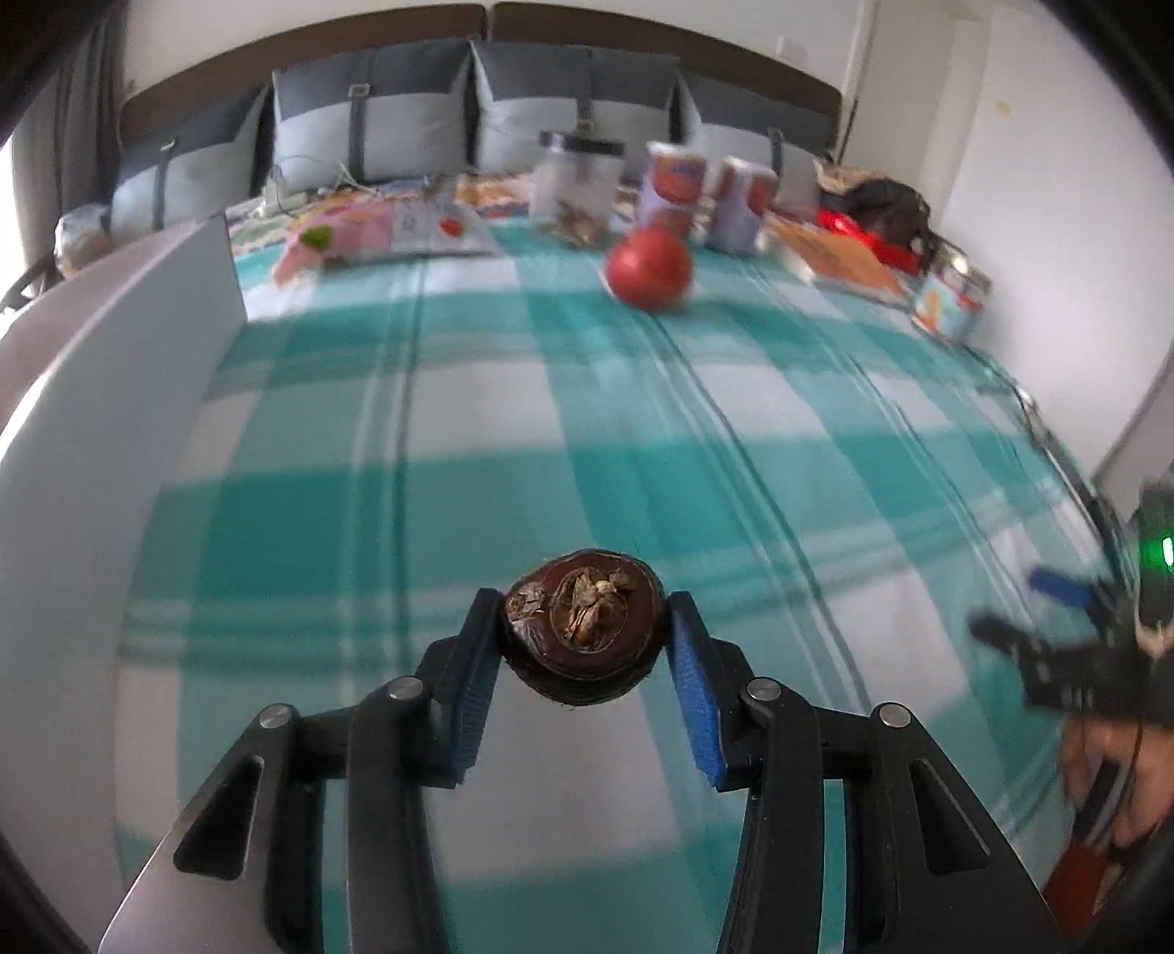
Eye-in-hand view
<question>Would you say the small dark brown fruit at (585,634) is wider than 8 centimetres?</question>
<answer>no</answer>
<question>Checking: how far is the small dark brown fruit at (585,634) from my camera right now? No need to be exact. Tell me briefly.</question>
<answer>Approximately 10 centimetres.</answer>
